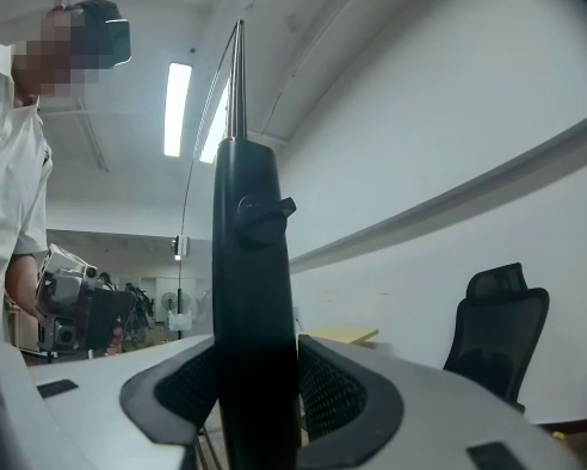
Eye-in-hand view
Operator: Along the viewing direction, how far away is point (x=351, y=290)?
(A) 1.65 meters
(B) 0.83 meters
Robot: (A)
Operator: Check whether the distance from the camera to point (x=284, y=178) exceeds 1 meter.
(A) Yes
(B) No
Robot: (A)
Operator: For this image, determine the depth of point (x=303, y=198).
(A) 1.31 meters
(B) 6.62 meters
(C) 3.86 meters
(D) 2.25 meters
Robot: (D)
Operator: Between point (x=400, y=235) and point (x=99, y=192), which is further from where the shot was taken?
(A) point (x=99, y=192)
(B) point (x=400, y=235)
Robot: (A)
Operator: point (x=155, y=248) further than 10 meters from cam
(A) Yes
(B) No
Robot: (B)
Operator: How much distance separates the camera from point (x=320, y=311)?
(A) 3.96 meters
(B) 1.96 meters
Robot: (B)
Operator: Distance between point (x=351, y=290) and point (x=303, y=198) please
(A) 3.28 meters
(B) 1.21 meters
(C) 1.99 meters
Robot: (B)
